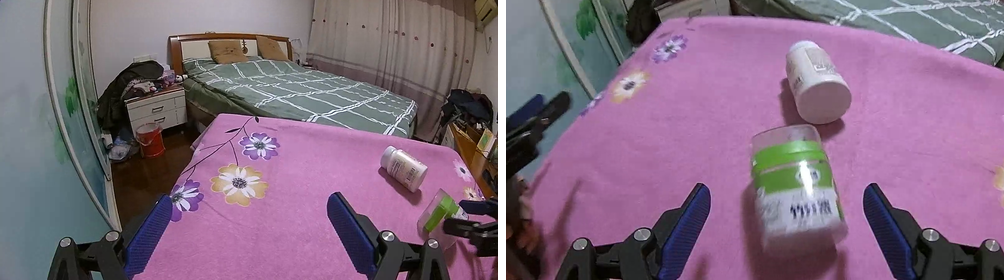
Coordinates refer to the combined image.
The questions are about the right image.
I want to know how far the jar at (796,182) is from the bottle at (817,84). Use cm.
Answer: 9.1 cm.
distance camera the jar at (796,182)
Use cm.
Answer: 12.5 cm.
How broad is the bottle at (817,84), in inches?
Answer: 1.8 in.
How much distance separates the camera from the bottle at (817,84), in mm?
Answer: 186 mm.
